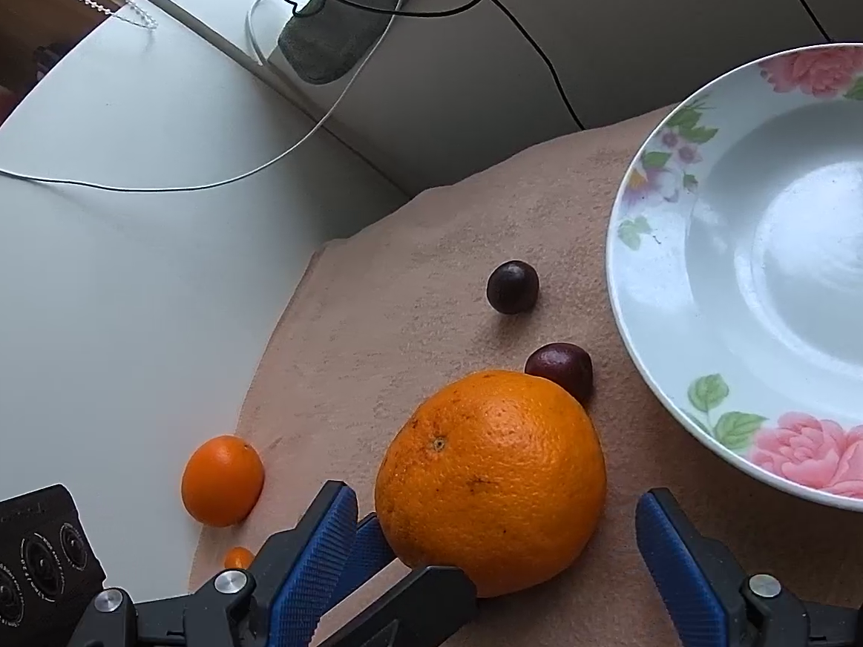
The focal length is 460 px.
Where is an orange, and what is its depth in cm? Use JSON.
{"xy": [494, 481], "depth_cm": 11.2}
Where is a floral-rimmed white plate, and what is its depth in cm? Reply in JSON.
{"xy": [844, 240], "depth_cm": 11.6}
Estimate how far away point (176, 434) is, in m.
0.329
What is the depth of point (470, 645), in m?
0.145
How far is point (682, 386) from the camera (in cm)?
11.2
